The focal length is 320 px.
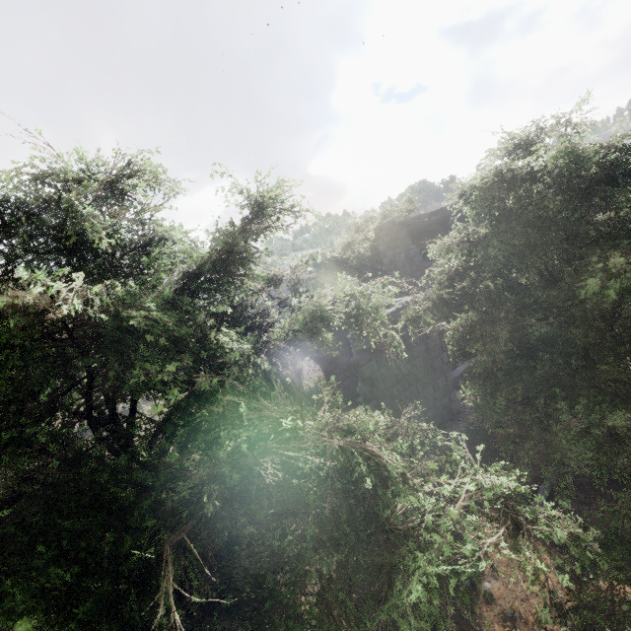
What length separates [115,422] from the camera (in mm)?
4578

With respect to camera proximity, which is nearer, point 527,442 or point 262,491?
point 262,491

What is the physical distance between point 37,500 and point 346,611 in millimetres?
2898

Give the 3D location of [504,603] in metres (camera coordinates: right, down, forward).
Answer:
(3.73, 5.69, 6.23)

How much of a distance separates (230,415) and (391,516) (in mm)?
1997

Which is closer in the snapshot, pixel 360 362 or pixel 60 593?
pixel 60 593

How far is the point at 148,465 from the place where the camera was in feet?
12.4

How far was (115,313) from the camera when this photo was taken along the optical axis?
282 cm

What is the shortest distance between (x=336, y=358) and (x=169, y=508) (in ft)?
47.2

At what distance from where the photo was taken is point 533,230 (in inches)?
231

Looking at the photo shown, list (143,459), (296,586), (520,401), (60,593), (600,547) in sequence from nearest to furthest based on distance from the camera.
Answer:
(60,593)
(296,586)
(143,459)
(600,547)
(520,401)

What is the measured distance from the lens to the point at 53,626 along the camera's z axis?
2.32m

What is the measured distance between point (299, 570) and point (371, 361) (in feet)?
26.3

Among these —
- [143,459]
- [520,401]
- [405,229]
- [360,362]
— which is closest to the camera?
[143,459]

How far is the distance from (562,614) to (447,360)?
9.82 m

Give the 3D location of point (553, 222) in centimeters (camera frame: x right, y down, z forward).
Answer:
(439, -172, 582)

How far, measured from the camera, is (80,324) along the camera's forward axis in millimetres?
2959

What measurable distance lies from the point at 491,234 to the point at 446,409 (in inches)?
345

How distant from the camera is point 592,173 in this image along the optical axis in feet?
16.2

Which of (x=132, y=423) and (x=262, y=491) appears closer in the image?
(x=262, y=491)

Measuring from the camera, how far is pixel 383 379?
1092cm

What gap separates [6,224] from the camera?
9.78ft

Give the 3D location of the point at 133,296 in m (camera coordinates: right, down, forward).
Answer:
(-1.85, -0.20, 3.20)
